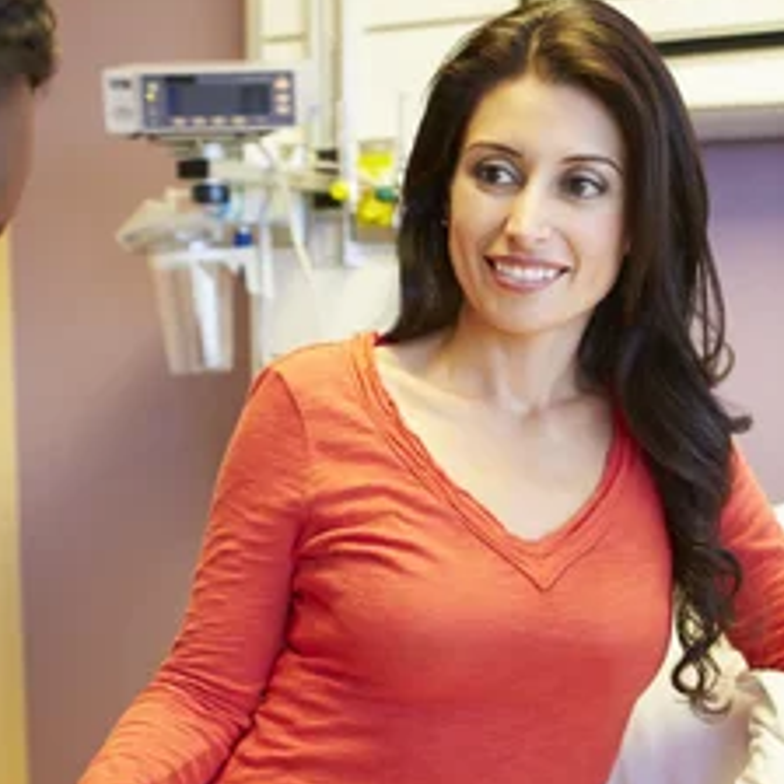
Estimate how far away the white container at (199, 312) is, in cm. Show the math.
Edge pixels: (193, 249), (193, 375)
Actual span ≈ 17.7 cm
Span in pixels = 375 − 249 = 126 px
Focal length ≈ 1760 px
Distance from the camera = focal length × actual span ÷ span in pixels = 1760 × 17.7 ÷ 126 = 247.2 cm
